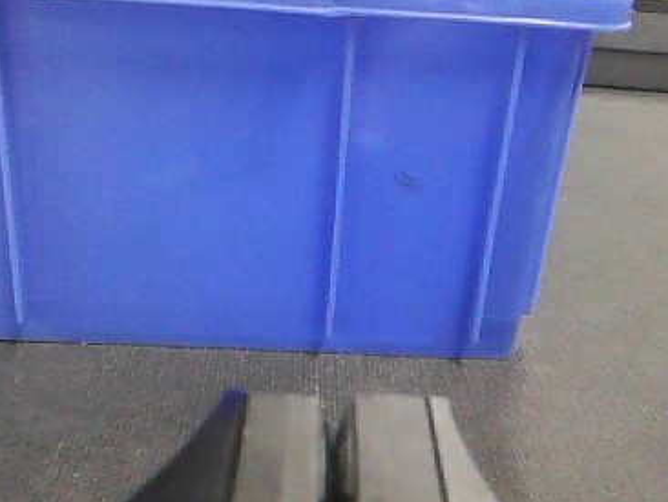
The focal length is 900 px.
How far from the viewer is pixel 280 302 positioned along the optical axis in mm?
399

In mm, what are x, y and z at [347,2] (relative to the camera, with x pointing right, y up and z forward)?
(5, 91, 333)

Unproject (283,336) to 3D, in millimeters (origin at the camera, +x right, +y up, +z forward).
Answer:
(-23, -39, 407)

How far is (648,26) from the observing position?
0.951m

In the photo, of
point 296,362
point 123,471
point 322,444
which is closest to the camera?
point 322,444

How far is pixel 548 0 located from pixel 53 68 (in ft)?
0.620

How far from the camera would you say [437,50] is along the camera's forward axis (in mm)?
354

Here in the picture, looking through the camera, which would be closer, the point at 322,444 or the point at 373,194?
the point at 322,444

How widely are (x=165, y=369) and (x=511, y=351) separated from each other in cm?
16.1

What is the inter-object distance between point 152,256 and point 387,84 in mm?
123

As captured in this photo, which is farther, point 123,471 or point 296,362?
point 296,362

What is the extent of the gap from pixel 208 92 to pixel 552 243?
0.289 m

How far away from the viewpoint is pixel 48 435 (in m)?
0.340

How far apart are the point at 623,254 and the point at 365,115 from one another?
0.871 ft

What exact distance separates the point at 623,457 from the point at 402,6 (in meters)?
0.197

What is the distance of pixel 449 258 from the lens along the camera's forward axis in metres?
0.397

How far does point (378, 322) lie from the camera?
0.408 meters

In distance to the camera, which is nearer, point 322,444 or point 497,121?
point 322,444

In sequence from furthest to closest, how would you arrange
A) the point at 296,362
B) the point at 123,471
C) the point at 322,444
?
the point at 296,362, the point at 123,471, the point at 322,444

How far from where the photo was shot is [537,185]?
1.275 ft

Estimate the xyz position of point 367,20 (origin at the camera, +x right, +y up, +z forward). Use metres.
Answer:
(0.013, 0.088, 0.345)

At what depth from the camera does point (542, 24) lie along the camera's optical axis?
0.349m

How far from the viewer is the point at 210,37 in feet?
1.124
